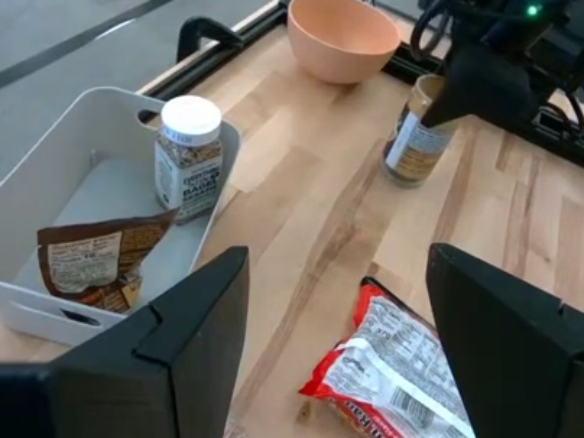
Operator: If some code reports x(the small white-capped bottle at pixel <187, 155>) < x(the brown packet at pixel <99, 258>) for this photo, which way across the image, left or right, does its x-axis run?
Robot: left
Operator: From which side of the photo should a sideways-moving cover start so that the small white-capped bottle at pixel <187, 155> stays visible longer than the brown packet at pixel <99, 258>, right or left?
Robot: left
